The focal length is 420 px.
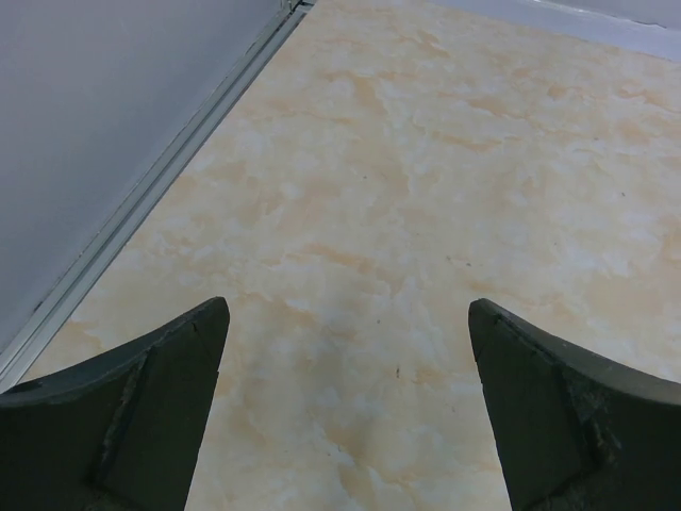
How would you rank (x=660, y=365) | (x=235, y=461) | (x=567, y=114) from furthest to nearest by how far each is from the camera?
1. (x=567, y=114)
2. (x=660, y=365)
3. (x=235, y=461)

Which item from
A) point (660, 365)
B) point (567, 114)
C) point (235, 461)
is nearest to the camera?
point (235, 461)

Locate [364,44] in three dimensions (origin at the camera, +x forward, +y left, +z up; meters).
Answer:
(0.410, -0.018, 0.210)

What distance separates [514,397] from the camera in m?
0.109

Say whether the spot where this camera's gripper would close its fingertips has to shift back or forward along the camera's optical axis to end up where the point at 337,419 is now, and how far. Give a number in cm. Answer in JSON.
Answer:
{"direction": "forward", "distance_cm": 9.0}

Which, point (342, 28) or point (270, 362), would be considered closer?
point (270, 362)

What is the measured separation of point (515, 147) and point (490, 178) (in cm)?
4.3

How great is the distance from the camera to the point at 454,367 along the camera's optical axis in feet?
0.835

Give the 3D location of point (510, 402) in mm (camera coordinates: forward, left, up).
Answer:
(112, -44, -40)

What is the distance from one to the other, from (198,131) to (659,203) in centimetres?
39.0

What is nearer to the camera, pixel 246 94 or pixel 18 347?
pixel 18 347

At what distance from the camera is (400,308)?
274 millimetres

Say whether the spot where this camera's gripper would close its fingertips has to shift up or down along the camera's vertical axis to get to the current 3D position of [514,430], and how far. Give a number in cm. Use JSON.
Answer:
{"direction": "down", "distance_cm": 2.7}

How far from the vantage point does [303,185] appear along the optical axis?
0.324 meters

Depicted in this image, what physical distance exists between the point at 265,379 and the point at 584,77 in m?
0.389

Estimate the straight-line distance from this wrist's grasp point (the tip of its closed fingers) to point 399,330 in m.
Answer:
0.125

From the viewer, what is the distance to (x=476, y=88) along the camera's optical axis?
0.378 meters

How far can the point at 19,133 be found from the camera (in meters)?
0.265

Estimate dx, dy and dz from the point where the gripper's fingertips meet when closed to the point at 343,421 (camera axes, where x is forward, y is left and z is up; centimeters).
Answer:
(9.0, 0.3, -7.6)

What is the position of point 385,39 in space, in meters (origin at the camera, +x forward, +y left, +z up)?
(0.414, -0.040, 0.216)

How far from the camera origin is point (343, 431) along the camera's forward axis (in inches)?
9.30

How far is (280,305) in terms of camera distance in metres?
0.274

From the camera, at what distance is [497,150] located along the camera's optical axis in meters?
0.341

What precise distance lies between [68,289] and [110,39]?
184 millimetres

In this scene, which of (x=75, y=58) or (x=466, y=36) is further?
(x=466, y=36)

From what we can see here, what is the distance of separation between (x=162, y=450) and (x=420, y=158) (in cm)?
28.9

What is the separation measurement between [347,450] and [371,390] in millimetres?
36
